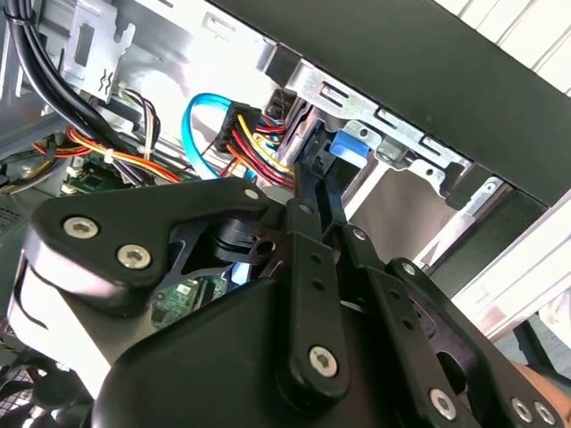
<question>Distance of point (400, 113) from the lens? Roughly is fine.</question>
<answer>about 13 cm</answer>
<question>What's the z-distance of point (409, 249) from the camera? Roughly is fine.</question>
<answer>about 19 cm</answer>
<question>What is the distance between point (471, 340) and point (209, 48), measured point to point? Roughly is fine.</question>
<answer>about 27 cm</answer>
